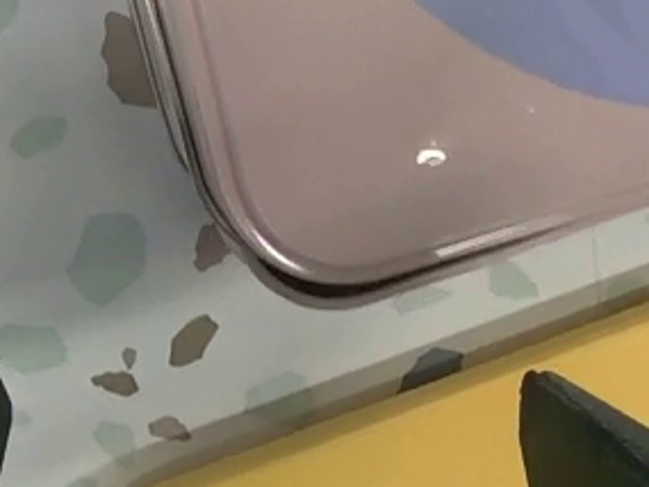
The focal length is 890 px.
camera range to the spot at x=620, y=251:
0.226 meters
camera range to the spot at x=28, y=62:
0.167 meters
the spot at x=422, y=144 z-depth:
0.122 meters
the spot at x=363, y=12 observed depth:
0.114 meters
the spot at x=577, y=285 z distance from camera:
0.225 meters
spatial distance the spot at x=436, y=374 to the spot at x=217, y=394:
0.055 meters
the spot at x=363, y=12 distance from the spot at x=28, y=62:
0.081 meters
Distance (the spot at x=620, y=251, the spot at x=577, y=285):
0.014 meters
